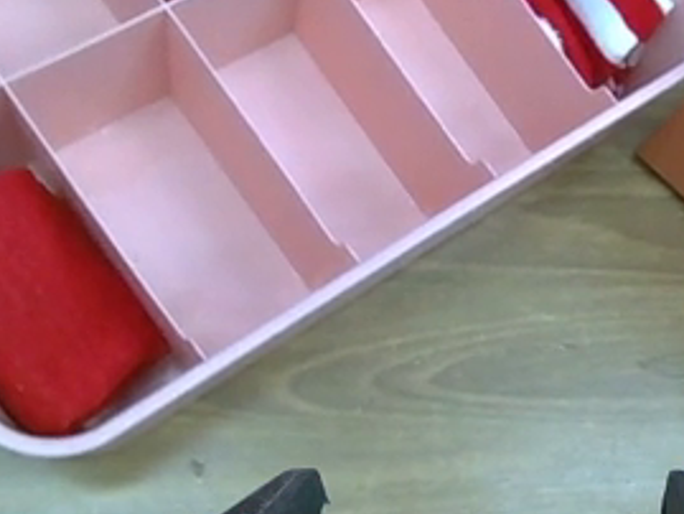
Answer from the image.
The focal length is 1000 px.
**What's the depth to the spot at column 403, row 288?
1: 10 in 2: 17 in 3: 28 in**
2

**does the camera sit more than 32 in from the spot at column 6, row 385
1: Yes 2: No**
2

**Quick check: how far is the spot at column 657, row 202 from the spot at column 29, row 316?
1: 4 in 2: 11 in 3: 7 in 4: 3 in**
2

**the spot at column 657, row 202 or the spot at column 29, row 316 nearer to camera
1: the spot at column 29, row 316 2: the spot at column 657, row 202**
1

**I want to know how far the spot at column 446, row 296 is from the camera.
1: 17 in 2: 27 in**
1

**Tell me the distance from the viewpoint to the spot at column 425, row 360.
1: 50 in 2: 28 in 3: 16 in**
3

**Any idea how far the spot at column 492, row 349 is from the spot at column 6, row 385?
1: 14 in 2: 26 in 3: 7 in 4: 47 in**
3

